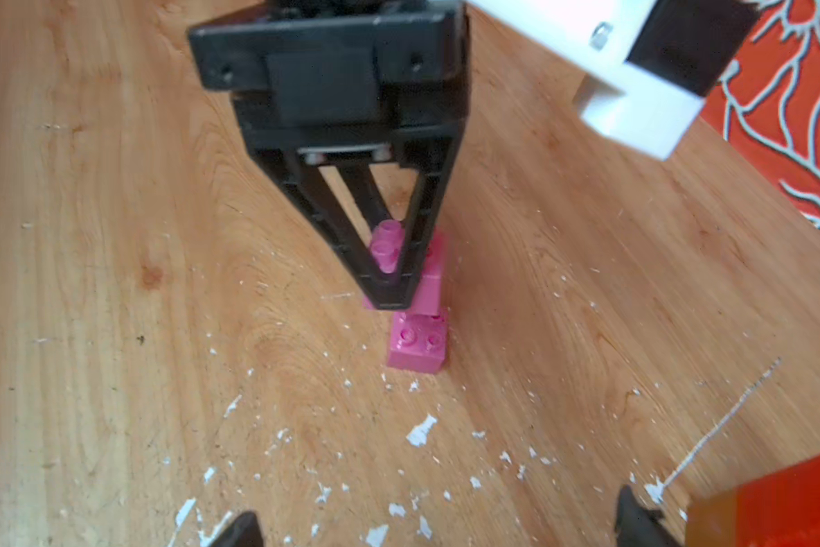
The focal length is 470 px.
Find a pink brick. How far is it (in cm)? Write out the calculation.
Position in the image: (415, 352)
Opposite edges: (390, 338), (445, 344)
Apparent size = sqrt((445 - 390)**2 + (344 - 338)**2) = 55 px
True size ~ 3.2 cm
Distance = focal length * true size / apparent size = 470 * 3.2 / 55 = 27.3 cm
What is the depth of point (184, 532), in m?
0.204
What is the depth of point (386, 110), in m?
0.124
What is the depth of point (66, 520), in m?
0.196
